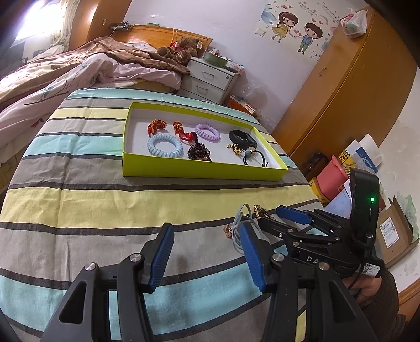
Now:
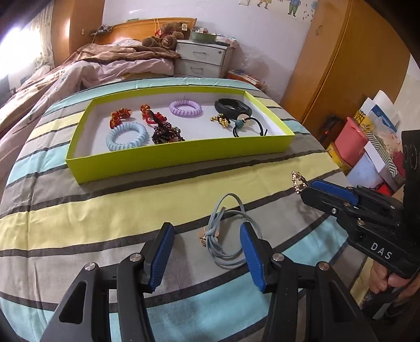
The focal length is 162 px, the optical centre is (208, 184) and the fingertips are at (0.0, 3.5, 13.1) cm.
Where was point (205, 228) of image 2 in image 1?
[229, 225]
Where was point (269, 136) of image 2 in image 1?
[269, 168]
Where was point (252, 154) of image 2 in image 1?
[255, 179]
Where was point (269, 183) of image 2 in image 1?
[266, 202]
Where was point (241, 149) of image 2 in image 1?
[248, 175]
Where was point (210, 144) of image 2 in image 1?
[228, 167]
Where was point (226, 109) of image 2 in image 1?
[239, 140]
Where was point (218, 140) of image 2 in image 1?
[234, 165]
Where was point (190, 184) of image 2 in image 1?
[215, 194]
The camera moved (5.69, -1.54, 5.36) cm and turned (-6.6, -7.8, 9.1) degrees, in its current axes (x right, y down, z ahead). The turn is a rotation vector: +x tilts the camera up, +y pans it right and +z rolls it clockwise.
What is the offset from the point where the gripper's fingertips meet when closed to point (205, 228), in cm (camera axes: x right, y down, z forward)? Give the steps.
Same point in image 1: (229, 225)
Lens distortion: small
Without the rotation = (229, 225) rotated by (6.6, 7.8, -9.1) degrees = (256, 201)
Parallax in x = 256 − 205 = 51 px
Pixels from centre = 256 − 208 = 48 px
Depth = (focal length × move right − pixels from centre × move ahead) / parallax = (162 × 5.69 − 48 × 5.36) / 51 = (921.78 − 257.28) / 51 = 664.5 / 51 = 13.0 cm
Right of the camera ≈ -0.2 cm
Down from the camera ≈ 3.7 cm
From the fingertips = (right, down, depth) − fingertips = (-0.2, 3.7, 13.0) − (0.0, 3.5, 13.1) = (-0.2, 0.2, -0.1) cm
Between the fingers? yes
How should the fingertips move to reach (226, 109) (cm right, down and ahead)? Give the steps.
Same point in image 1: (239, 140)
Lens distortion: small
Without the rotation = (239, 140) rotated by (6.6, 7.8, -9.1) degrees = (255, 111)
Parallax in x = 255 − 226 = 29 px
Pixels from centre = 255 − 208 = 47 px
Depth = (focal length × move right − pixels from centre × move ahead) / parallax = (162 × 5.69 − 47 × 5.36) / 29 = (921.78 − 251.92) / 29 = 669.86 / 29 = 23.1 cm
Right of the camera ≈ 2.9 cm
Down from the camera ≈ -11.6 cm
From the fingertips = (right, down, depth) − fingertips = (2.9, -11.6, 23.1) − (0.0, 3.5, 13.1) = (2.9, -15.1, 10.0) cm
Between the fingers? no
